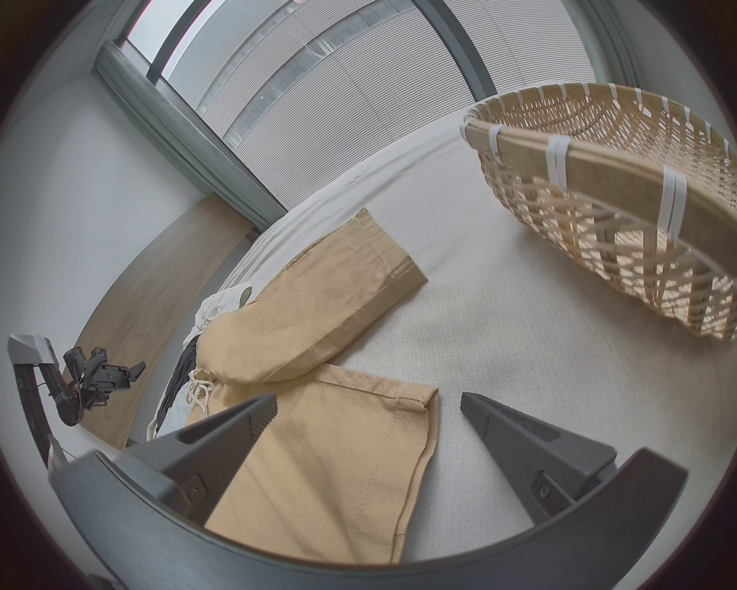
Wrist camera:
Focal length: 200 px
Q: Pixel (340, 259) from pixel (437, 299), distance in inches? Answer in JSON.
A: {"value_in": 6.4}
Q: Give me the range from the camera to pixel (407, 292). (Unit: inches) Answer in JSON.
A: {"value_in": 5.9}
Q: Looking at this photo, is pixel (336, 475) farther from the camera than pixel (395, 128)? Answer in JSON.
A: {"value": false}
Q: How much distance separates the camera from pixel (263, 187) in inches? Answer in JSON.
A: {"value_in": 44.1}
